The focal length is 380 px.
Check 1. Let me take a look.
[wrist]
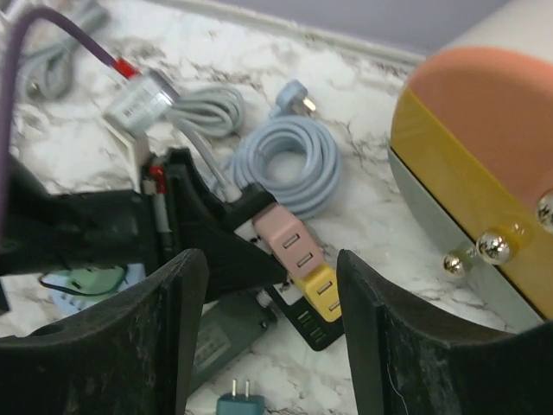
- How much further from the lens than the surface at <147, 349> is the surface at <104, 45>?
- The depth gap between the surface at <147, 349> and the farther surface at <104, 45> is 42.8 cm.
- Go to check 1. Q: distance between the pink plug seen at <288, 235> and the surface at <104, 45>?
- The segment joining the pink plug seen at <288, 235> and the surface at <104, 45> has a length of 43.7 cm.
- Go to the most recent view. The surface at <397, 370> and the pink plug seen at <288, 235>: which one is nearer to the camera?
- Between the pink plug seen at <288, 235> and the surface at <397, 370>, the nearer to the camera turns out to be the surface at <397, 370>.
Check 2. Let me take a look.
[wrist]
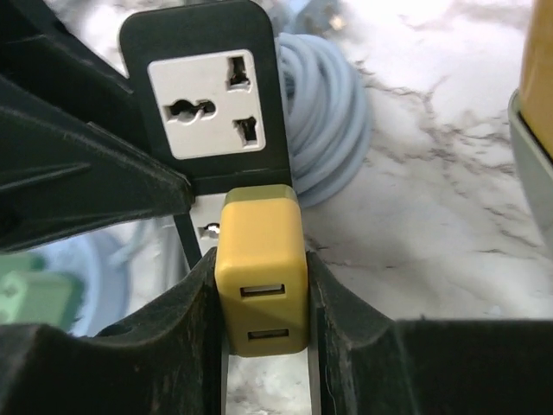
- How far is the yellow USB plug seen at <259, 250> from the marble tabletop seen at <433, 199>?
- Measured in 3D, the distance from the yellow USB plug seen at <259, 250> to the marble tabletop seen at <433, 199> is 13.7 cm.
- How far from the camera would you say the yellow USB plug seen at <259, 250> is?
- The z-distance from the camera to the yellow USB plug seen at <259, 250> is 11.0 cm.
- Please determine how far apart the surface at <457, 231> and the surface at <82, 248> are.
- The estimated distance from the surface at <82, 248> to the surface at <457, 231> is 27.4 cm.
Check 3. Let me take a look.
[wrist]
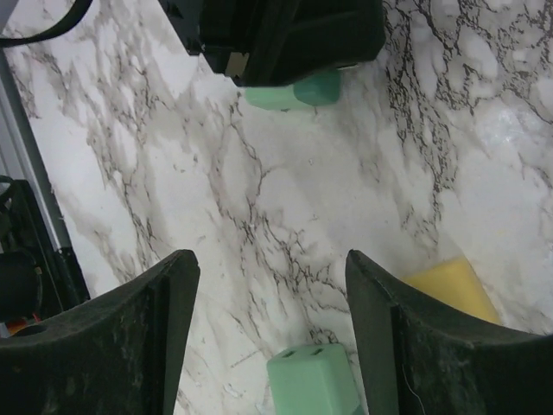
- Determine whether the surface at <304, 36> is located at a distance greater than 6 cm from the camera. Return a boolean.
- True
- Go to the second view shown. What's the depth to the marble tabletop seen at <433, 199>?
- The camera depth at the marble tabletop seen at <433, 199> is 20.9 cm.
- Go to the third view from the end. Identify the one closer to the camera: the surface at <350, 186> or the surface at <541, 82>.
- Comparing how far the surface at <350, 186> and the surface at <541, 82> are from the camera, the nearer is the surface at <541, 82>.
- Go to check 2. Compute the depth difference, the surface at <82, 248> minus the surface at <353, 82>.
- The depth of the surface at <82, 248> exceeds that of the surface at <353, 82> by 6.6 cm.
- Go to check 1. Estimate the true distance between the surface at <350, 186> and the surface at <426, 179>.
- distance from the surface at <350, 186> to the surface at <426, 179> is roughly 12.4 cm
